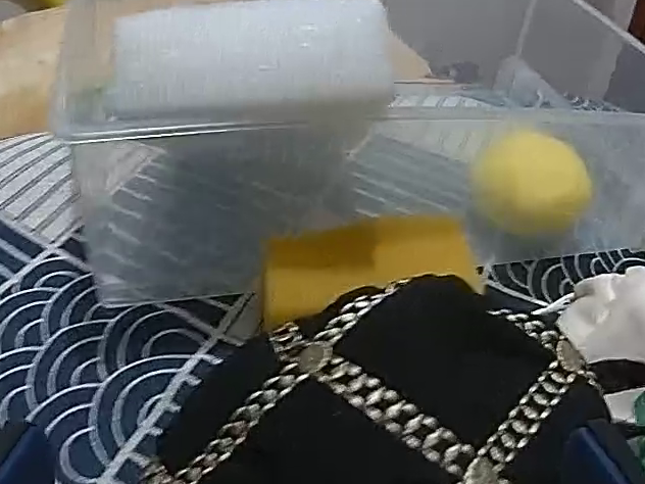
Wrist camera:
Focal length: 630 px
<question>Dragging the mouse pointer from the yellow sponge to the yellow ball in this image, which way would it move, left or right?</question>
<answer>right</answer>
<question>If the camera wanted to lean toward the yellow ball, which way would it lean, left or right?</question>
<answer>right</answer>
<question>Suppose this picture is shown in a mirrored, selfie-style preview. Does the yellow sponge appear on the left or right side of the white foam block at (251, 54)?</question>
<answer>left</answer>
